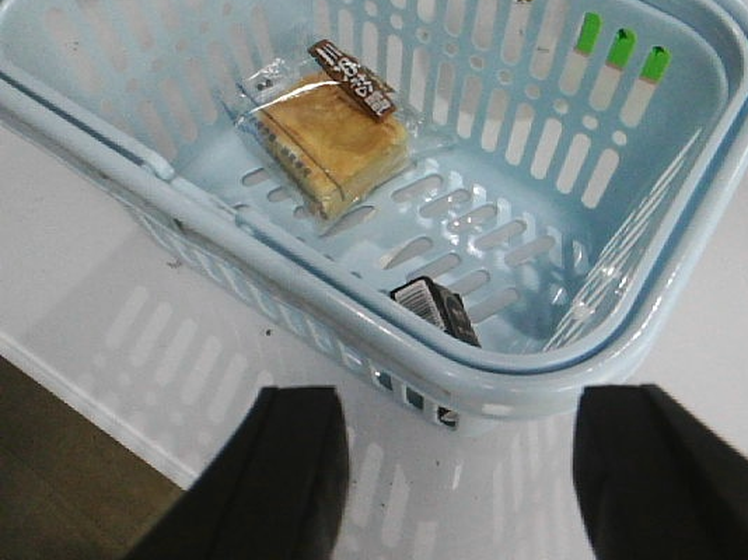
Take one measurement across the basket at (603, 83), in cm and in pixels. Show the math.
True size ≈ 23.7 cm
Opposite edges: (94, 181), (737, 181)
Apparent size = 737 - 94 = 643 px
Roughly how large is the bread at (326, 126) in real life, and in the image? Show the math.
True size ≈ 7.9 cm
Opposite edges: (297, 85), (372, 188)
Apparent size = sqrt((372 - 297)^2 + (188 - 85)^2) = 127 px
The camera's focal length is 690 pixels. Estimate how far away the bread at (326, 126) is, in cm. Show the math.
Distance = focal length * true size / apparent size = 690 * 7.9 / 127 = 42.9 cm
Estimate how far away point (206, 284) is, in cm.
42.6
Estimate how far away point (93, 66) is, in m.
0.351
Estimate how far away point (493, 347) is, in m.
0.413
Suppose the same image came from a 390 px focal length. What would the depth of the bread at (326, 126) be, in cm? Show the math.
Distance = focal length * true size / apparent size = 390 * 7.9 / 127 = 24.3 cm
